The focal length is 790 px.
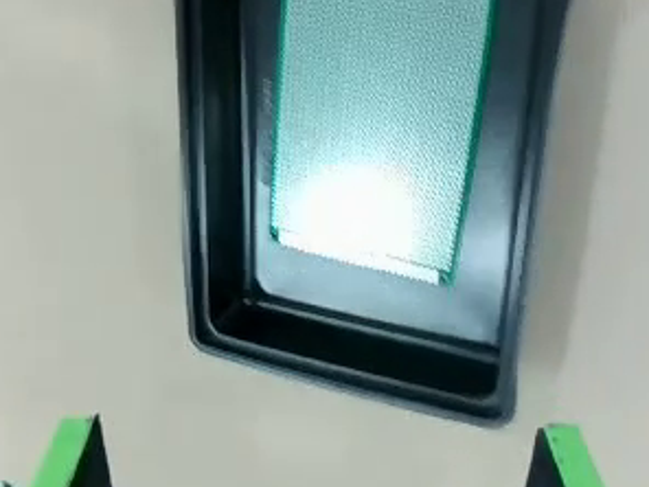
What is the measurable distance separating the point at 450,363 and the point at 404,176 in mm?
76

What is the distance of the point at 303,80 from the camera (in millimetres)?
296

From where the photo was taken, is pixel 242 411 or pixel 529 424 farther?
pixel 242 411

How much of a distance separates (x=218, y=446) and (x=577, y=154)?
234mm

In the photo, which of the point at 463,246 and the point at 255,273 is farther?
the point at 255,273

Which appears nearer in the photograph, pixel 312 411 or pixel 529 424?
pixel 529 424

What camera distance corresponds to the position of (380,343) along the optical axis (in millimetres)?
318

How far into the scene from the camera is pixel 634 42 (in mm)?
244

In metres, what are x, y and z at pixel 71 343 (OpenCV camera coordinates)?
(-0.138, 0.055, 0.410)

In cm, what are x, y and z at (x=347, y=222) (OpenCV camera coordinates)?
(0.9, -0.8, 31.3)

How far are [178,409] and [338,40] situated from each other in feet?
0.690

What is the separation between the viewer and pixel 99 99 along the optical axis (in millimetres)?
343

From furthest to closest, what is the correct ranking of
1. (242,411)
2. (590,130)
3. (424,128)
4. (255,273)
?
1. (242,411)
2. (255,273)
3. (424,128)
4. (590,130)

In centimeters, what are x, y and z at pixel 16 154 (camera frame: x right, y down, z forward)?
(-15.7, -4.5, 37.8)

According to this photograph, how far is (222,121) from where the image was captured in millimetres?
300

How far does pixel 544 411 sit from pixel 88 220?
0.230 meters

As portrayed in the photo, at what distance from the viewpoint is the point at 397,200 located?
301mm

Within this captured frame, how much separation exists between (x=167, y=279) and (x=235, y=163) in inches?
3.16

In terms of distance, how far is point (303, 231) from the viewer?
12.70 inches

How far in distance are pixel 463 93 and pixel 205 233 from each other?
0.116 metres

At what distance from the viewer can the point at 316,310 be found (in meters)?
0.334

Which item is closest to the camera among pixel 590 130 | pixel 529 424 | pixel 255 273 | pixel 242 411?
pixel 590 130

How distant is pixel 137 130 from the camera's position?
1.116 feet
